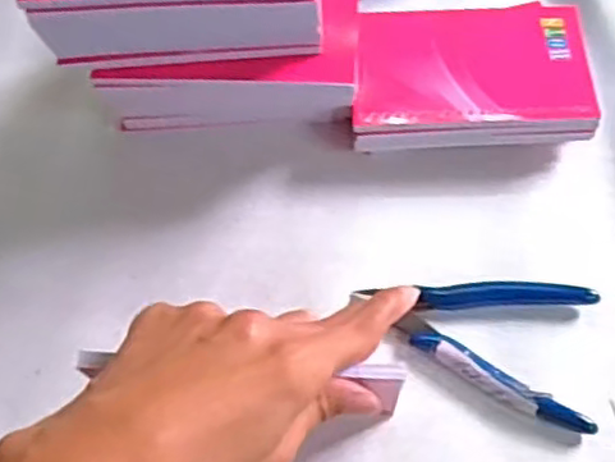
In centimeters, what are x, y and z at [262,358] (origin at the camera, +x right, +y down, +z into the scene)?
(-1.6, 4.5, 28.1)

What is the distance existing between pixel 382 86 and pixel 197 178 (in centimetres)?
11.9

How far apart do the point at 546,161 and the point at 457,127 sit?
6.5cm

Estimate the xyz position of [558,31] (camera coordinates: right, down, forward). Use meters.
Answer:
(0.145, -0.115, 0.452)

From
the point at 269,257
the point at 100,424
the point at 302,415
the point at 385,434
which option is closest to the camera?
the point at 100,424

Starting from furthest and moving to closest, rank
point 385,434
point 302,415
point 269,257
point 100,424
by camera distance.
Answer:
point 269,257
point 385,434
point 302,415
point 100,424

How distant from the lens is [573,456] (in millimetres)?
375

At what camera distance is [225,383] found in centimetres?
27.4

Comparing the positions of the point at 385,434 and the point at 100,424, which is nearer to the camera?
the point at 100,424

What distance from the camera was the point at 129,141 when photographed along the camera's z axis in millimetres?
468

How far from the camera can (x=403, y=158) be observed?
0.455 m

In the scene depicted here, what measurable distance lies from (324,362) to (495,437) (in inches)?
5.06

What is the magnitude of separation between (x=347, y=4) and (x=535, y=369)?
0.207m

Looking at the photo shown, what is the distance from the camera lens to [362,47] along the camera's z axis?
44.7 cm

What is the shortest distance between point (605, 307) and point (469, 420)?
9.3 centimetres

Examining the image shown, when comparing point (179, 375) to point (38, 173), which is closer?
point (179, 375)

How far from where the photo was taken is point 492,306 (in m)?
0.411

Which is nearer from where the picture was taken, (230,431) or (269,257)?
(230,431)

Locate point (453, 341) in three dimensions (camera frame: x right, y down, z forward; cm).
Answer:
(7.2, 5.4, 39.2)

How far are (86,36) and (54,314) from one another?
0.481 ft

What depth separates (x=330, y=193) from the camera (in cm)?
44.8

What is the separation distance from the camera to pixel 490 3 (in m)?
0.507

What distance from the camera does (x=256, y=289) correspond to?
16.77 inches
